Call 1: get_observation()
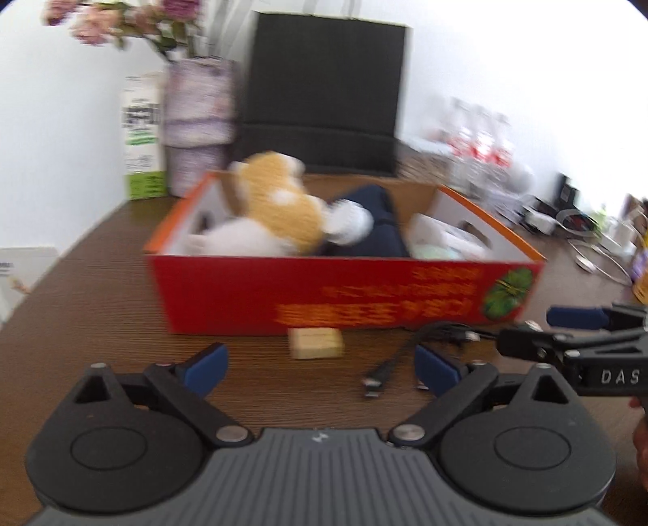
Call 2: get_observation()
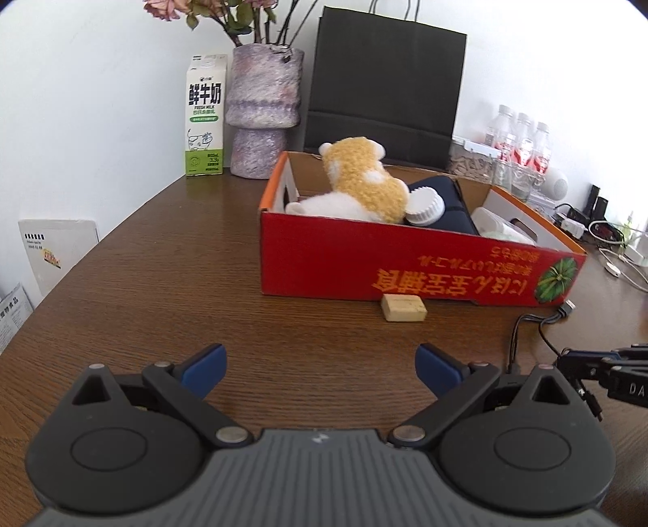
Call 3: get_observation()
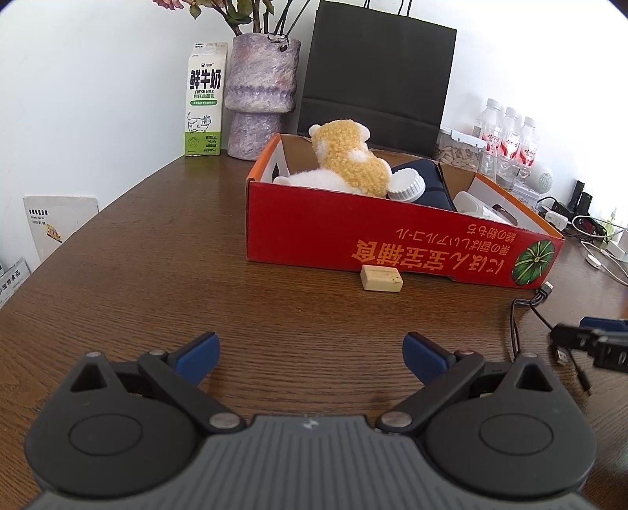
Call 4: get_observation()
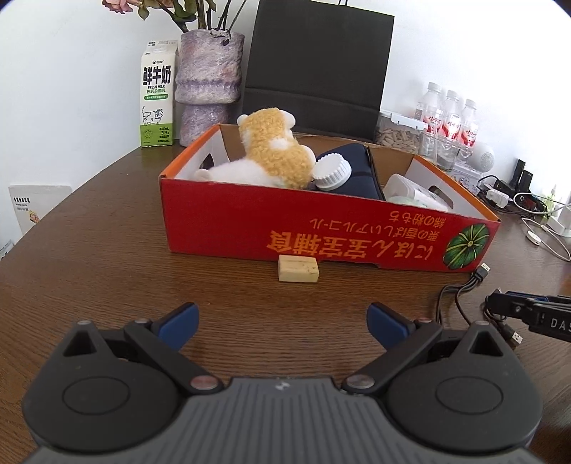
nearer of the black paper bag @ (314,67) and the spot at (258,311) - the spot at (258,311)
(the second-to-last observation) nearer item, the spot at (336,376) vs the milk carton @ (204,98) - the spot at (336,376)
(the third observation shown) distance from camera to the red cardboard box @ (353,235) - 22.7 cm
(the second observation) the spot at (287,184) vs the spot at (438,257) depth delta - 13.2 cm
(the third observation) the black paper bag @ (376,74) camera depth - 42.5 cm
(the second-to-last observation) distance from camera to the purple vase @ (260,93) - 43.7 cm
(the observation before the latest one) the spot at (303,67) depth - 47.9 cm
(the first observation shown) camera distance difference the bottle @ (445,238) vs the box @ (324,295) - 7.1 cm
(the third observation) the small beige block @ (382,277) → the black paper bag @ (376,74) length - 39.6 cm
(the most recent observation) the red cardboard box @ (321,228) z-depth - 20.8 cm
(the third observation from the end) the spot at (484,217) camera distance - 31.1 cm
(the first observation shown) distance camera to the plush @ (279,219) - 23.7 cm
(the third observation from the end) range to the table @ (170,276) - 24.5 cm
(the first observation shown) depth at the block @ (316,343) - 20.6 cm
